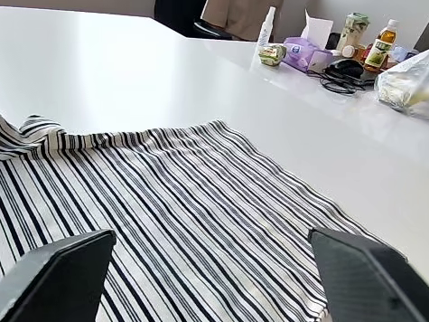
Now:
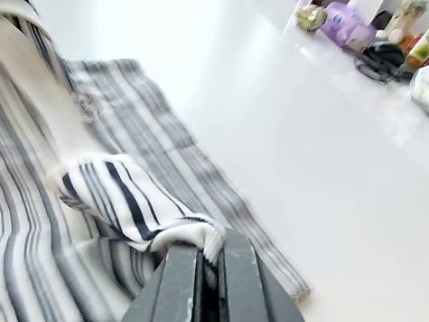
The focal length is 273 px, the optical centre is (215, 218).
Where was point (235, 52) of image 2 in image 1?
[219, 97]
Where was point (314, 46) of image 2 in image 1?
[281, 76]
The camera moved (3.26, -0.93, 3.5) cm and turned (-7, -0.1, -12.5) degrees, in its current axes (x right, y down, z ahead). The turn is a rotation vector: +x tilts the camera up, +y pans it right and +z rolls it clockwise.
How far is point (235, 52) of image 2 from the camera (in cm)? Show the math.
Same point in image 1: (219, 97)
Lens distortion: small
Corrected for the turn = (219, 97) rotated by (7, 0.1, 12.5) degrees = (251, 59)
Disparity in x = 251 - 235 = 16 px
Pixels from centre = 251 - 215 = 36 px
Depth = (focal length * move right - pixels from centre * move ahead) / disparity = (273 * 3.26 - 36 * 3.5) / 16 = (889.98 - 126) / 16 = 763.98 / 16 = 47.7 cm
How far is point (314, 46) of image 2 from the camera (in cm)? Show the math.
Same point in image 1: (281, 76)
Lens distortion: small
Corrected for the turn = (281, 76) rotated by (7, 0.1, 12.5) degrees = (321, 50)
Disparity in x = 321 - 314 = 7 px, too small to triangulate
Estimated depth ≈ 66.2 cm
